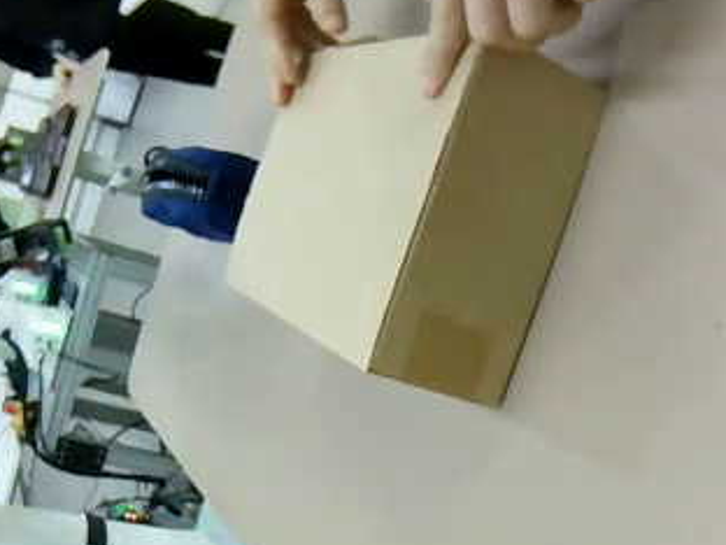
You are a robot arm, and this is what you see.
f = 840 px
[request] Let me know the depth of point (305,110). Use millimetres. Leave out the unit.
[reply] 584
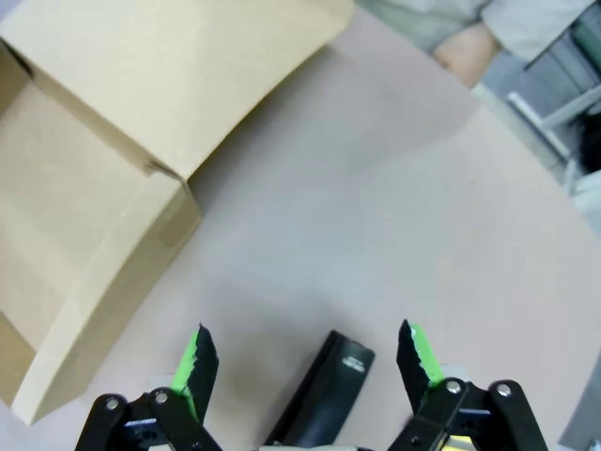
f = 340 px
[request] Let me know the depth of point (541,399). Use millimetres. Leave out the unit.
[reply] 276
